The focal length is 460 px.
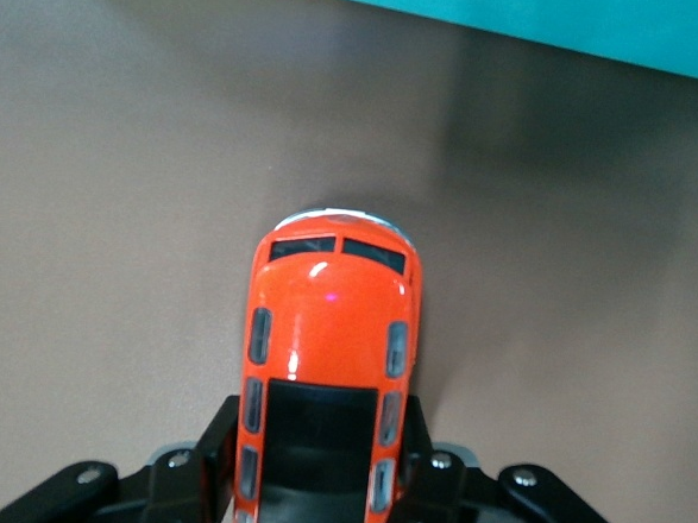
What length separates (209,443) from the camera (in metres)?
0.126

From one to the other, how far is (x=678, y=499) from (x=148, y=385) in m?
0.201

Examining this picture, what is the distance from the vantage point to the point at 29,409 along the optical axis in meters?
0.181

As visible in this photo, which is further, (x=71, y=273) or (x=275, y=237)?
(x=71, y=273)

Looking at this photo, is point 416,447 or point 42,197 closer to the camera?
point 416,447

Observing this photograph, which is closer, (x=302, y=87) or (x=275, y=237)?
(x=275, y=237)

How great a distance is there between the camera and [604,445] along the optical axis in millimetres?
167

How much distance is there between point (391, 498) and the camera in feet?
0.394

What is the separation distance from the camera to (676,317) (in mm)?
161

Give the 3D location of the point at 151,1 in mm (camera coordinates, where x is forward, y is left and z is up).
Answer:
(165, 72, 94)

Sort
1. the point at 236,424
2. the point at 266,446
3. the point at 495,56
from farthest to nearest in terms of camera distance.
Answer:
the point at 495,56 > the point at 236,424 > the point at 266,446

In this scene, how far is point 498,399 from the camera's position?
0.168m

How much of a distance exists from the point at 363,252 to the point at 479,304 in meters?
0.067

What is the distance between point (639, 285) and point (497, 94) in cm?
8.5

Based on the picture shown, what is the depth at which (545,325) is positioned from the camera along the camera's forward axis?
0.541ft

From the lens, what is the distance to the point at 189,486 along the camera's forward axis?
10.5 centimetres

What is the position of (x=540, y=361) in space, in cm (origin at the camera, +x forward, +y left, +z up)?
(16.6, -6.9, -3.6)

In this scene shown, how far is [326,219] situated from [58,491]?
8.8 centimetres

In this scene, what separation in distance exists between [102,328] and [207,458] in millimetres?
83

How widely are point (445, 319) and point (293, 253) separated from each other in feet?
0.240

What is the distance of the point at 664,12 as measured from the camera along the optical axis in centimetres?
12.0

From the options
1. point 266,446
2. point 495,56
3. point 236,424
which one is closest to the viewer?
point 266,446

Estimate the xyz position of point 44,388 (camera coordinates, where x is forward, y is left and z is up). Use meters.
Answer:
(0.180, 0.118, -0.049)
